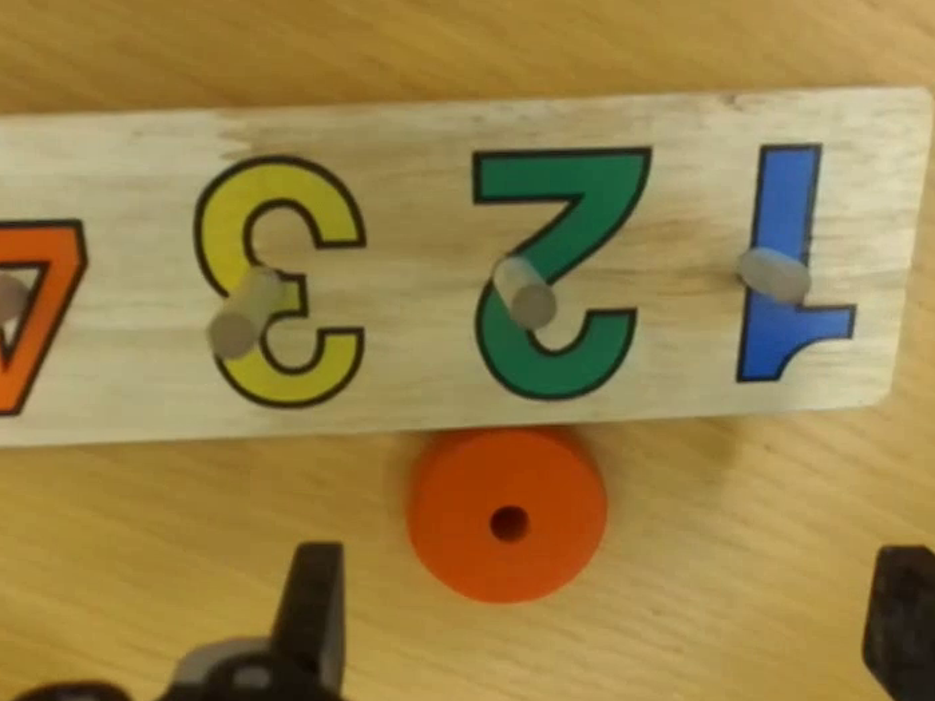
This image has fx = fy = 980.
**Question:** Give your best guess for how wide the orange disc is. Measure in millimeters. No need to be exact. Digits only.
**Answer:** 36

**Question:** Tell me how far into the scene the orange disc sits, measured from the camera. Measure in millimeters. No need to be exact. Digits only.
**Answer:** 176

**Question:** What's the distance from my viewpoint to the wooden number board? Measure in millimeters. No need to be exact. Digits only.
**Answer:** 153

